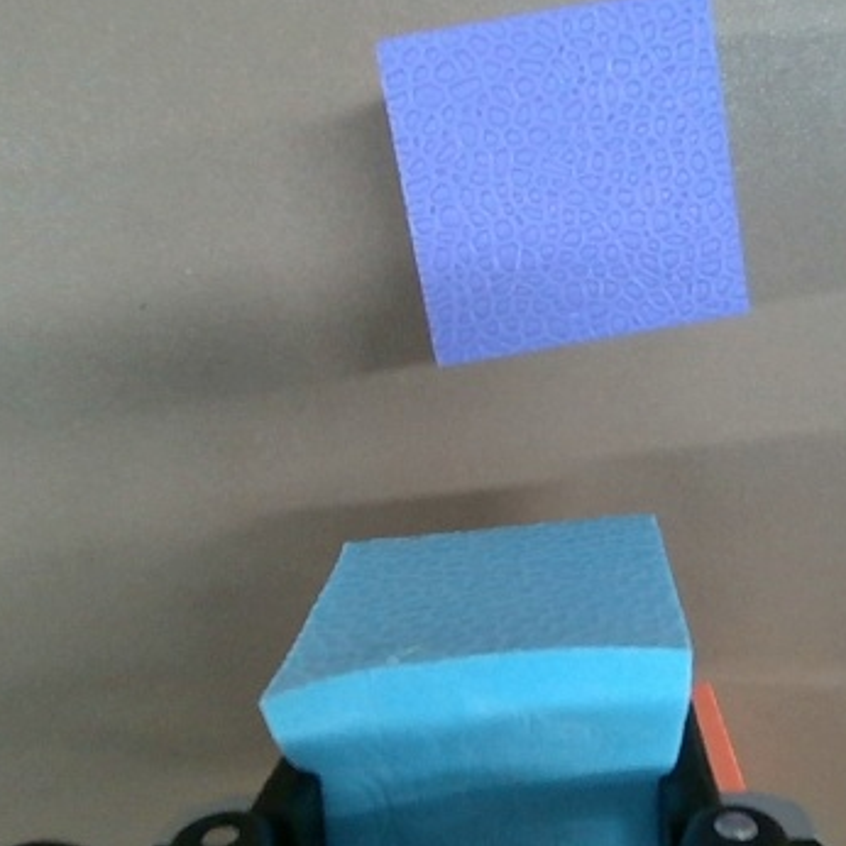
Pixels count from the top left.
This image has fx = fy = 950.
### width of the purple block at [556, 133] less than 4 centimetres?
A) No
B) Yes
A)

### The purple block at [556, 133] remains still. In the picture, must the blue block at [480, 693] travel down or up to get to it?
A) up
B) down
A)

### choose left or right: which way must the purple block at [556, 133] move to be horizontally centred in the image?
A) left
B) right
A)

